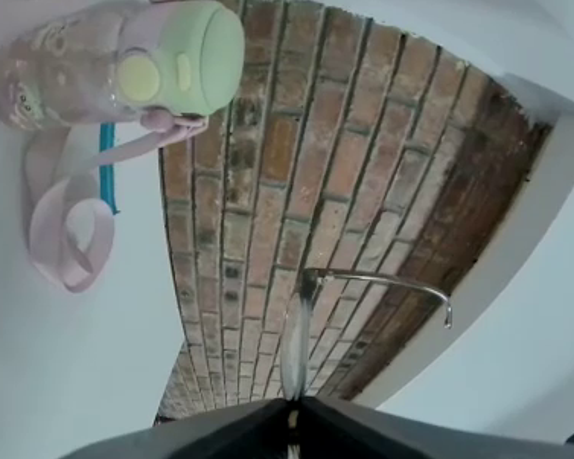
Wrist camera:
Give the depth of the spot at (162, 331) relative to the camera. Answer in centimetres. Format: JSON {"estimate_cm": 47.4}
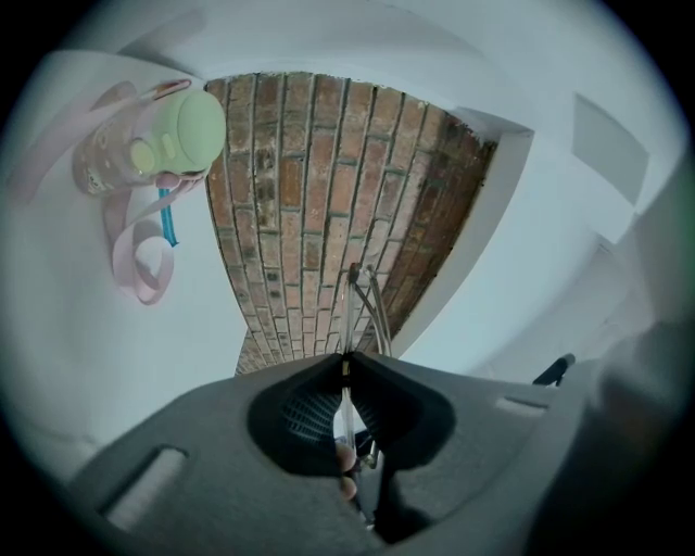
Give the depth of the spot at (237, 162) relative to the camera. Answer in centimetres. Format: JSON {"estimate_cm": 26.9}
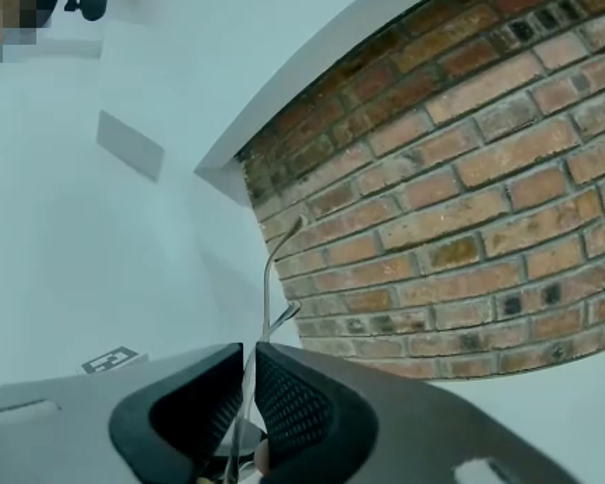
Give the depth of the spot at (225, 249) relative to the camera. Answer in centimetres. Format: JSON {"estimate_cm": 52.3}
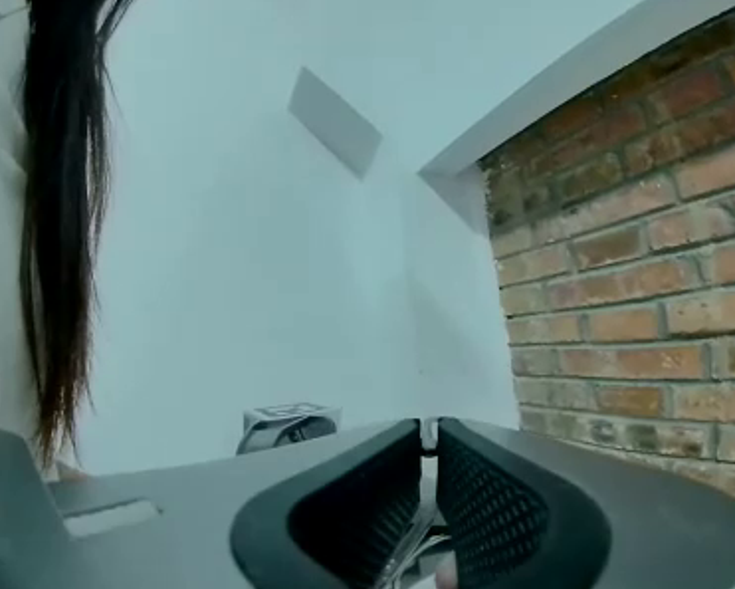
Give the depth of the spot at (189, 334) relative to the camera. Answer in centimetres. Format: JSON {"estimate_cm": 46.3}
